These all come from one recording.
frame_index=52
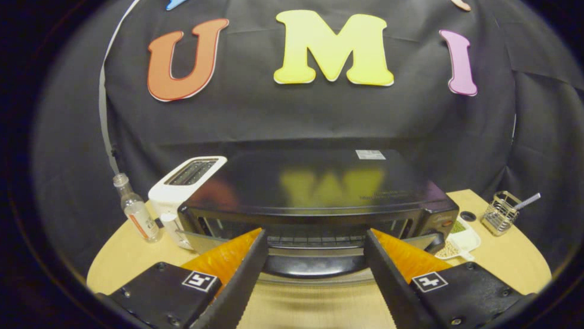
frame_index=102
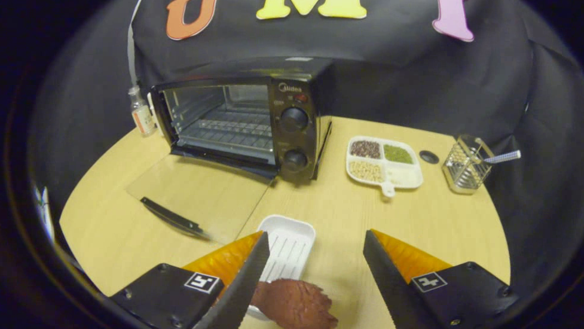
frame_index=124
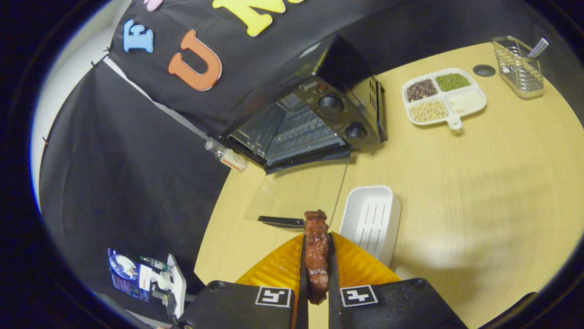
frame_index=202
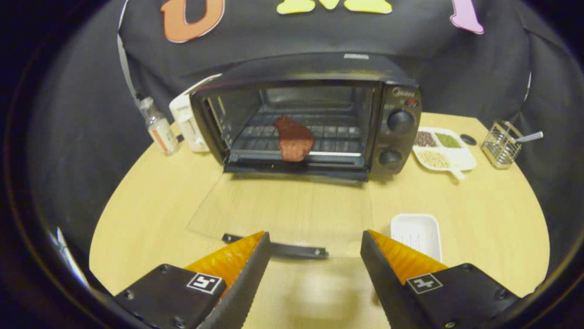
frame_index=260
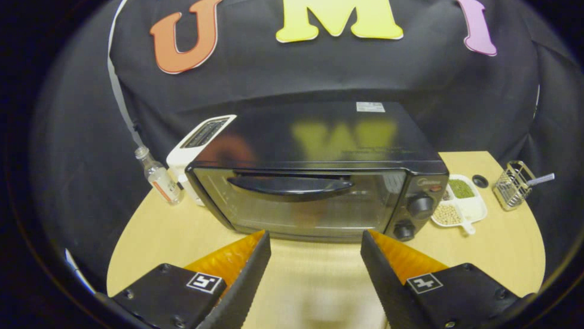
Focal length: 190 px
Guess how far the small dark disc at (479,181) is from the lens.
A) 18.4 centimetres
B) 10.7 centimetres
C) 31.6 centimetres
C
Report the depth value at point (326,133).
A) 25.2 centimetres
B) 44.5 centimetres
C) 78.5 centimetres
A
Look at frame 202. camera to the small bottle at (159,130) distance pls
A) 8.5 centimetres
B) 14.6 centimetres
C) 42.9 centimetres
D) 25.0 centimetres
C
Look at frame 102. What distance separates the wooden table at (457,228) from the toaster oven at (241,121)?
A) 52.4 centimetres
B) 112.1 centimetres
A
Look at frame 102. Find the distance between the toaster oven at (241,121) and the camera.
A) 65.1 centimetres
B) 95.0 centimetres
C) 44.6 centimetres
C
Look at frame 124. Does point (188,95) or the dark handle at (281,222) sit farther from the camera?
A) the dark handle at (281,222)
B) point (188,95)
B
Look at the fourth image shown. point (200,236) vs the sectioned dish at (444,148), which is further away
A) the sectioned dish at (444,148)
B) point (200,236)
A
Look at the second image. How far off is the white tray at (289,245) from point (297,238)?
1.4 centimetres.
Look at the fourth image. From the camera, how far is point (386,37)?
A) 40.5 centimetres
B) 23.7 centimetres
A
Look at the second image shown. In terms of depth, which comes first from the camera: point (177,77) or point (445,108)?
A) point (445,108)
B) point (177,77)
B
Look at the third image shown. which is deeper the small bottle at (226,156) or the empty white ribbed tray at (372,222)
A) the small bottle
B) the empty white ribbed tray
A
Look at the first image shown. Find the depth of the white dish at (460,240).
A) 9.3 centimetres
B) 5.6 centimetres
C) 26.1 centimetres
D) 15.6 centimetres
C
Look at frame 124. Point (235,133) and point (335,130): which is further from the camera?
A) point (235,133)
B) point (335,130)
A
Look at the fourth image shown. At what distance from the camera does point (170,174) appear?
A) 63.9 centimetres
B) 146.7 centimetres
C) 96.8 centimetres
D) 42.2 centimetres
D
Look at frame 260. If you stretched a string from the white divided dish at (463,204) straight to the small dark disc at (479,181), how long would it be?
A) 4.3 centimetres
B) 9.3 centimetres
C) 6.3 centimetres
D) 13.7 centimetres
D
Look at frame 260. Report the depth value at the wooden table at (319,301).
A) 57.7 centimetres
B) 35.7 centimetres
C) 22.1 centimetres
C
